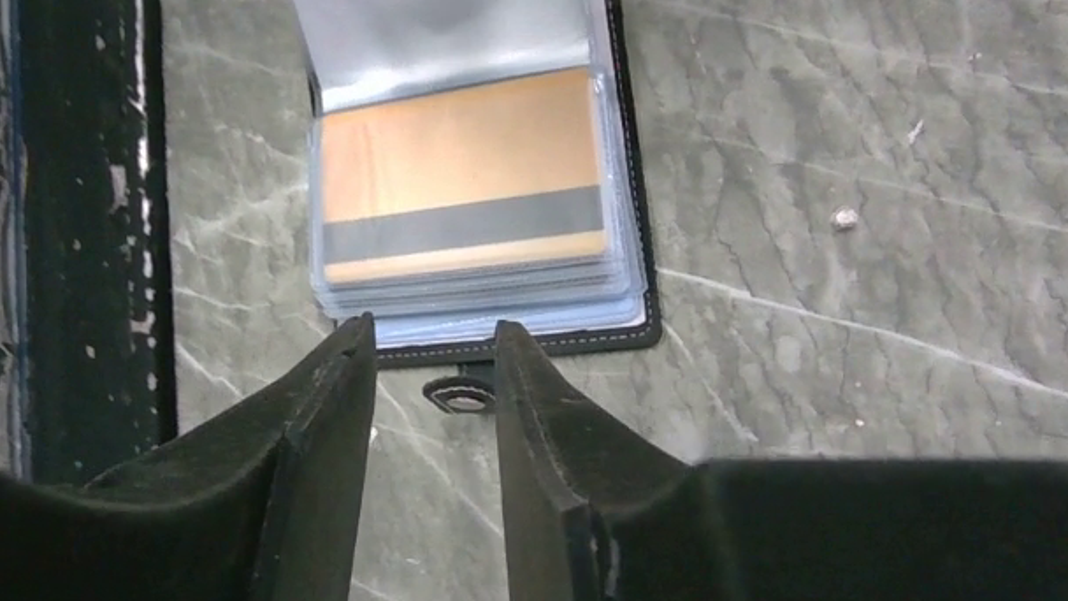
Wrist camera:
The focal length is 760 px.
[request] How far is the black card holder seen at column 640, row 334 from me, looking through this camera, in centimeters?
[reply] About 22.3cm.
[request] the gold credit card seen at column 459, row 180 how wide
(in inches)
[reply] roughly 2.0in
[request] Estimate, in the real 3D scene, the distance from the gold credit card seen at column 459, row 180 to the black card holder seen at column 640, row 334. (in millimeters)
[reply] ~69mm
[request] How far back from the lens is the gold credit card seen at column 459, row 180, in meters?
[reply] It's 0.223m away.
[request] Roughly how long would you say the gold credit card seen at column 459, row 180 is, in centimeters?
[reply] I'd put the gold credit card seen at column 459, row 180 at 8.5cm.
